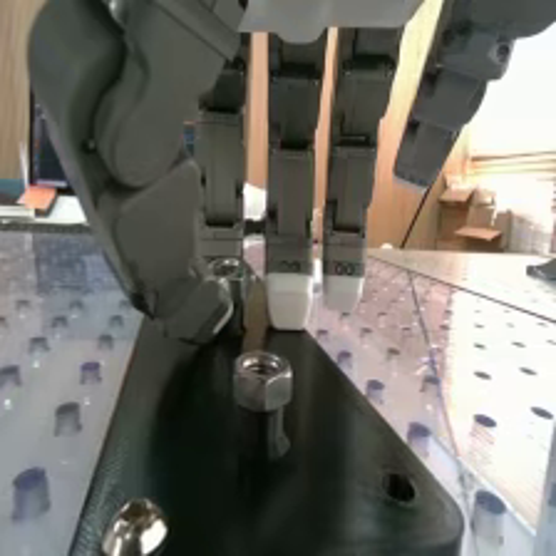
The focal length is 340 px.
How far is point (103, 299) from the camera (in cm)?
19.5
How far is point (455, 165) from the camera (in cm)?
331.1
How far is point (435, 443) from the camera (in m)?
0.097
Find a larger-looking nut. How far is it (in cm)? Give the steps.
Pixel: (264, 381)
Opposite edges: (234, 382), (291, 382)
Size in the image = 291 - 234 = 57 px
True size ~ 1.2 cm
Distance from the camera = focal length * true size / size in the image = 340 * 1.2 / 57 = 7.2 cm
